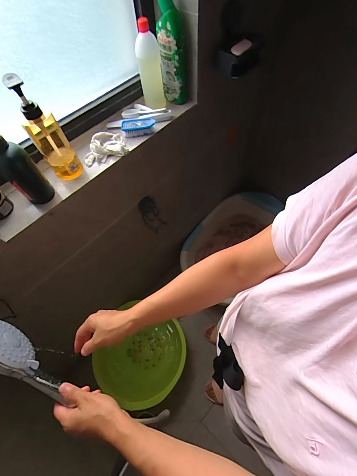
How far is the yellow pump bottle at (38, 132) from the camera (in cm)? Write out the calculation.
Edges: (6, 73), (76, 178)
Actual size ≈ 28.0 cm
Size in the image = √((76 - 6)² + (178 - 73)²) = 126 px
Focal length ≈ 230 px
Distance from the camera = focal length × actual size / size in the image = 230 × 28.0 / 126 = 51.1 cm
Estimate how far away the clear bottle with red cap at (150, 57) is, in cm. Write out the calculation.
Edges: (141, 16), (156, 108)
Actual size ≈ 25.7 cm
Size in the image = √((156 - 141)² + (108 - 16)²) = 93 px
Distance from the camera = focal length × actual size / size in the image = 230 × 25.7 / 93 = 63.6 cm
